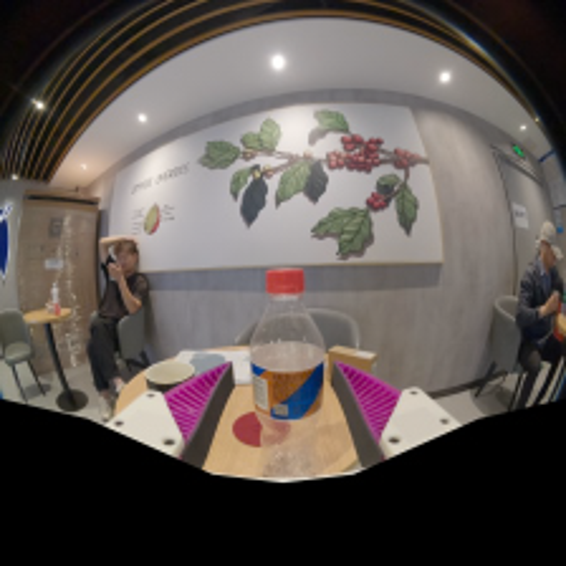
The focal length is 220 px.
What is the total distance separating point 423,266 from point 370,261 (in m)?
0.383

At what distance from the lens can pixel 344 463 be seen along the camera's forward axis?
0.199 m

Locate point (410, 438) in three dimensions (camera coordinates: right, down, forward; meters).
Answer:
(0.051, 0.062, 0.059)

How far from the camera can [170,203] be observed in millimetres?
1579

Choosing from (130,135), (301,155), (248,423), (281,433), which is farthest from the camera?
(130,135)

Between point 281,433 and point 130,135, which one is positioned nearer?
point 281,433

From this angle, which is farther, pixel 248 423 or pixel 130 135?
pixel 130 135

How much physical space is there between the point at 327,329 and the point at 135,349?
1.596 meters

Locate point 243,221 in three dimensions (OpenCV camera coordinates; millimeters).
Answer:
(-261, -406, 1421)

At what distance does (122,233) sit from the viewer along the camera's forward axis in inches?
71.38

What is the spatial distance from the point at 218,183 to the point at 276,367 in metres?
1.577

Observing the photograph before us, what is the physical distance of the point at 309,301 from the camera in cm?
140.3

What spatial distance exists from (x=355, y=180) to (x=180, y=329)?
1.729 meters

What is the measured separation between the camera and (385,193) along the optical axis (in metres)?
1.201

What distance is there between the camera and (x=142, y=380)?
0.398m

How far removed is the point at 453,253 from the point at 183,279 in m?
2.019

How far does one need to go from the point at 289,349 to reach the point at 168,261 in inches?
69.23

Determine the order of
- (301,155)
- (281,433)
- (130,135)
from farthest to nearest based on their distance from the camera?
(130,135), (301,155), (281,433)

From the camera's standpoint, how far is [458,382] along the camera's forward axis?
3.988ft

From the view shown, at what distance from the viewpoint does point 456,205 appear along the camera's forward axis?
111.6 cm

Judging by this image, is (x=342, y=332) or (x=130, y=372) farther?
(x=130, y=372)

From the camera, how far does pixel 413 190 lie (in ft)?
3.788

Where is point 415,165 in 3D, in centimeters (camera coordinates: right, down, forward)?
(88.7, -78.0, 112.3)
